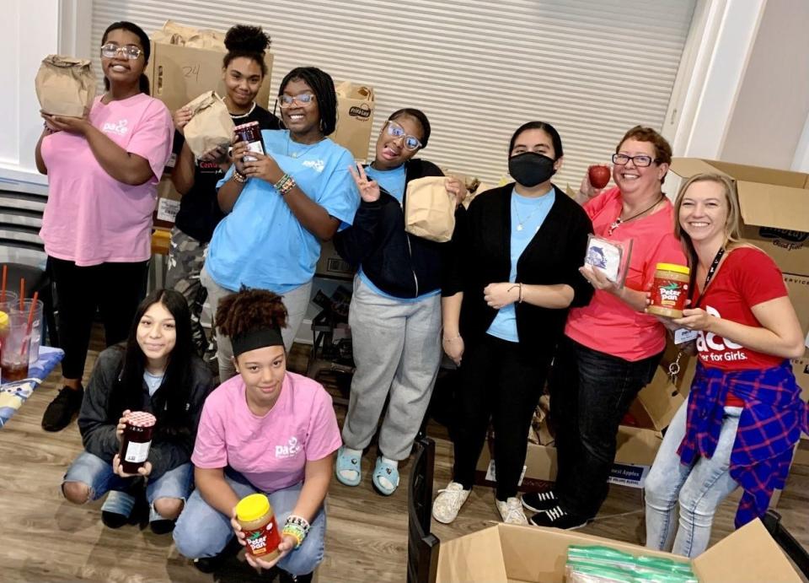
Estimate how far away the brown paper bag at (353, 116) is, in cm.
293.4
